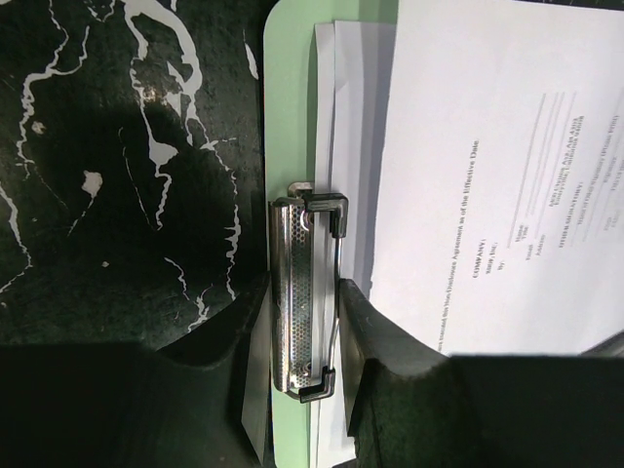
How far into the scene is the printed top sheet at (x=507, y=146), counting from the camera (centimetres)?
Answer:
The printed top sheet at (x=507, y=146) sits about 17.4 centimetres away.
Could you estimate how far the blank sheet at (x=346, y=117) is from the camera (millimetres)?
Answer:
135 millimetres, roughly.
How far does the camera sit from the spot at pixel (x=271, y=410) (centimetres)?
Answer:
It's roughly 18.0 centimetres from the lens.
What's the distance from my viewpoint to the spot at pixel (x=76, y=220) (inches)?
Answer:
Somewhere near 4.3 inches.
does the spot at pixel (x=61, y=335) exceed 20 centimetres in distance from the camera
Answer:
No.
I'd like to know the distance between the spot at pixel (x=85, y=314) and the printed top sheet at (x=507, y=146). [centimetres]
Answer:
roughly 18.4 centimetres
